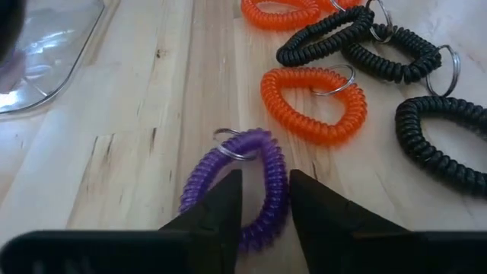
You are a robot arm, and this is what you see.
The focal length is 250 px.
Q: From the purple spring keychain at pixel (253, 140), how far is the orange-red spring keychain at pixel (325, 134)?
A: 3.6 centimeters
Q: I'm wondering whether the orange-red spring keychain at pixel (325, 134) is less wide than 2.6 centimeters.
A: no
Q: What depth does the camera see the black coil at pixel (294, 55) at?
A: 14.8 centimeters
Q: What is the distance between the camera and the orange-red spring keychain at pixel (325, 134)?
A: 12.0 centimeters
